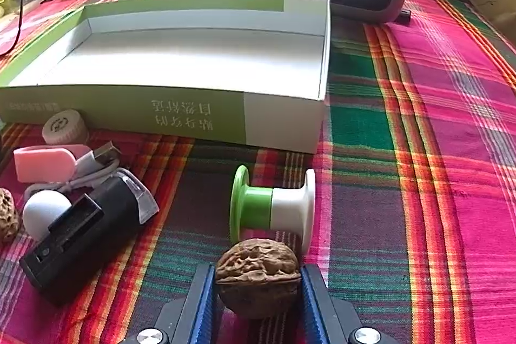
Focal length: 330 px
Query: quick one: in the image, would the green-capped spool go down or up to get to the brown walnut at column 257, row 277?
1) down 2) up
Result: 1) down
Query: Quick one: the brown walnut narrower than 2 inches?
1) No 2) Yes
Result: 2) Yes
